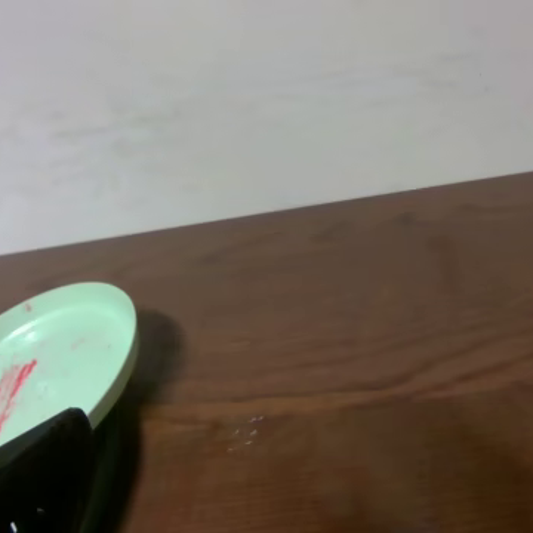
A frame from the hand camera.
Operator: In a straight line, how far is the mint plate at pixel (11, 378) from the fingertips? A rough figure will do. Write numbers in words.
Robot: thirty-seven centimetres
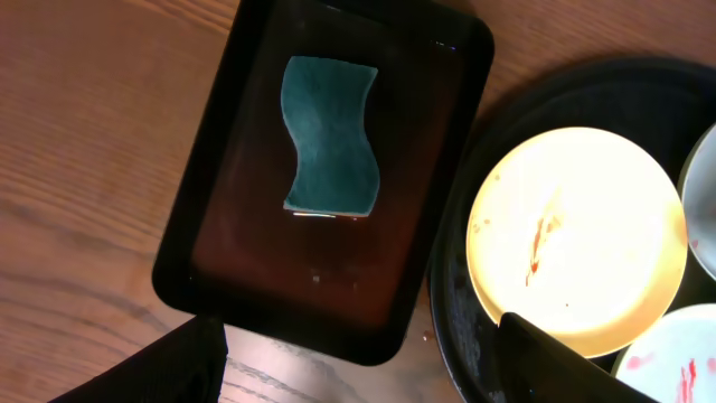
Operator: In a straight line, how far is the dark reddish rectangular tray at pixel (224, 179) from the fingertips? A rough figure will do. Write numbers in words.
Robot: twenty-three centimetres
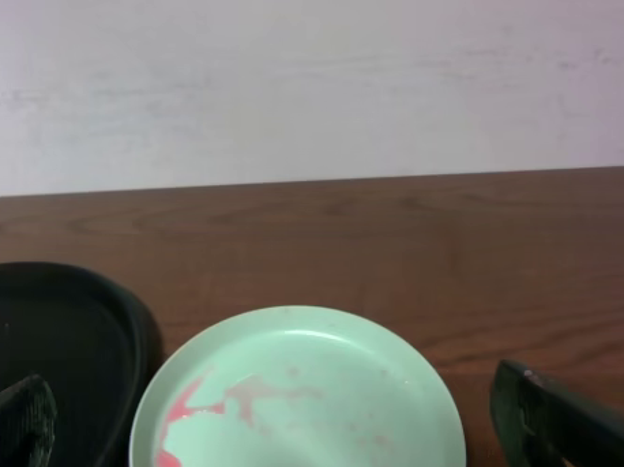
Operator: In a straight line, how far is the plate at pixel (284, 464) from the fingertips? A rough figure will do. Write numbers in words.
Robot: nineteen centimetres
